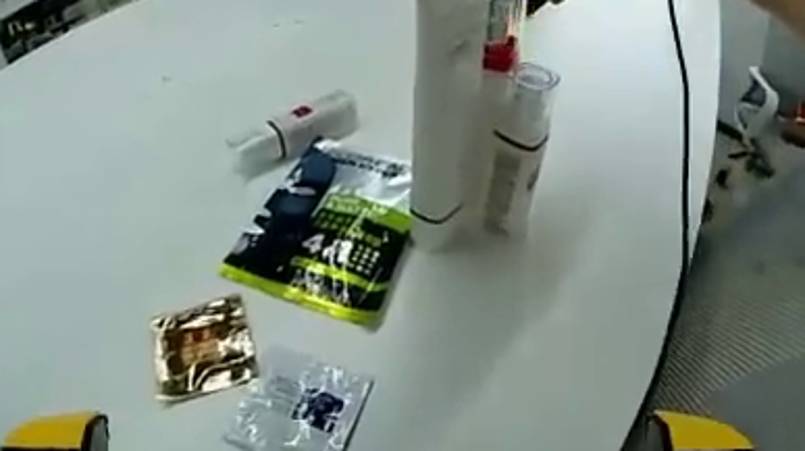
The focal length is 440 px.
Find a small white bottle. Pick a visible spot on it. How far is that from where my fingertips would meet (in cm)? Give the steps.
Where the fingertips would meet: at (369, 392), depth ~ 12.4 cm
Small white bottle: at (523, 125), depth ~ 24.0 cm
Ahead = object depth - fingertip depth = 24.0 - 12.4 = 11.6 cm
Right of the fingertips ~ 8.6 cm
Down from the fingertips ~ -10.6 cm
Straight-line distance = sqrt(ahead**2 + right**2 + down**2) = sqrt(11.6**2 + 8.6**2 + (-10.6)**2) = 17.9 cm
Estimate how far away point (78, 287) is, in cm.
27.3
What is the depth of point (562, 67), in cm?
51.4
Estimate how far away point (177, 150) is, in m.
0.388
